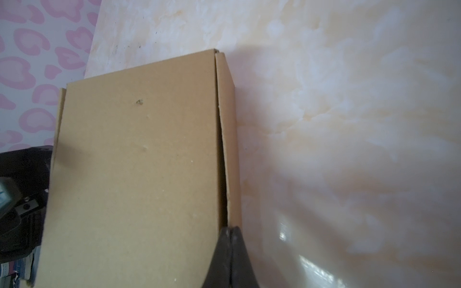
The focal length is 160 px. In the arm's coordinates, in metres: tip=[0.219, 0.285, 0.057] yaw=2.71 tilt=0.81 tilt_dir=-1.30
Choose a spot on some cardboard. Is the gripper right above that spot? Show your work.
Cardboard: pixel (143, 190)
Going straight down, the gripper lands at: (261, 215)
Gap right in the picture ≈ -0.060 m
Gap up in the picture ≈ 0.022 m
Picture right, in the arm's axes = (cos(yaw), sin(yaw)) = (cos(2.71), sin(2.71)) = (-0.908, 0.418)
Picture up, in the arm's axes = (-sin(yaw), cos(yaw)) = (-0.418, -0.908)
Move = gap right × picture right + gap up × picture up = -0.060 × (-0.908, 0.418) + 0.022 × (-0.418, -0.908) = (0.045, -0.045) m
Goal = tip + move = (0.219, 0.285) + (0.045, -0.045) = (0.264, 0.240) m
Distance to move = √(0.045² + (-0.045)²) = 0.064 m
Lined up (within 0.02 m)? 0.064 ≥ 0.02, so no
